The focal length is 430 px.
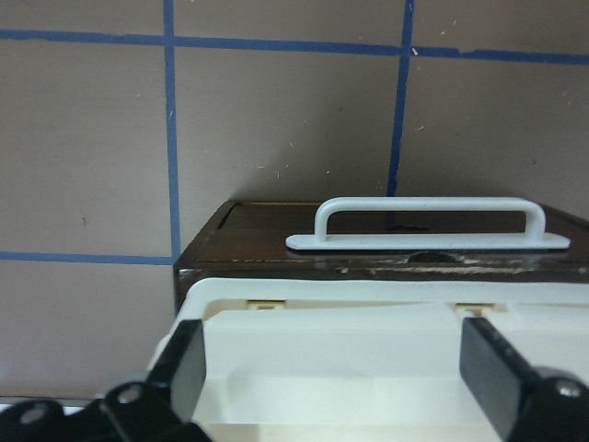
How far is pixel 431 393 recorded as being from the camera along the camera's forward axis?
185 mm

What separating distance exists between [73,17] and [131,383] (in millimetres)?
448

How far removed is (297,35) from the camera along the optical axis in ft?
1.425

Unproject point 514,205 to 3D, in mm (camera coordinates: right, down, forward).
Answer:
(151, -10, 305)

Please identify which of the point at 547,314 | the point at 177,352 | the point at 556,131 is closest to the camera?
the point at 177,352

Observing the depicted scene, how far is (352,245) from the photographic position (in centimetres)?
30.1

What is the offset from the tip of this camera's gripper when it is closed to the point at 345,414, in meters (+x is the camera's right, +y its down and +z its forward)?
(0.007, 0.042, 0.019)

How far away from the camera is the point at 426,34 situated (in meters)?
0.434

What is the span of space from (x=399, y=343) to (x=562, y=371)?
0.074 metres

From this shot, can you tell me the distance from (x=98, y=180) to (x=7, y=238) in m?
0.129

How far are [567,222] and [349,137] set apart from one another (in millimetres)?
223

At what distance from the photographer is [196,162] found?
1.527 ft

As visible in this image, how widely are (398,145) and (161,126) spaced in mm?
253

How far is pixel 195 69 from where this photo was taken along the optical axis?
1.451ft

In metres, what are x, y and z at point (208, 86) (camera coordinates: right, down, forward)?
(-0.097, -0.139, 0.446)

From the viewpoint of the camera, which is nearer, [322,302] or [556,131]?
[322,302]

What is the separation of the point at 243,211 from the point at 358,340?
24.6 centimetres

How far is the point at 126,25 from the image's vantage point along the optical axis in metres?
0.432

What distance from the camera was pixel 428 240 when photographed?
0.311m

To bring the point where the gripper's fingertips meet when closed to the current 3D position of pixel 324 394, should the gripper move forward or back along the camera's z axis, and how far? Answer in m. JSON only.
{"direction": "forward", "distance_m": 0.024}

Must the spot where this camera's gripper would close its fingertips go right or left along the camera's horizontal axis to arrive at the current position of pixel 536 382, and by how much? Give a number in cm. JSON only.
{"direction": "right", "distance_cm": 4.5}

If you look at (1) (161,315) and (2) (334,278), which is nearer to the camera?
(2) (334,278)

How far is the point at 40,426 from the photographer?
89 mm

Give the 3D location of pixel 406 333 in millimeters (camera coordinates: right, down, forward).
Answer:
(52, 57, 213)

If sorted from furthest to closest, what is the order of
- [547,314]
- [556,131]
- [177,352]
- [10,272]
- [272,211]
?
[10,272] > [556,131] > [272,211] > [547,314] > [177,352]

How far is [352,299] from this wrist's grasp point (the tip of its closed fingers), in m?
0.087

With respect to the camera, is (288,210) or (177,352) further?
(288,210)
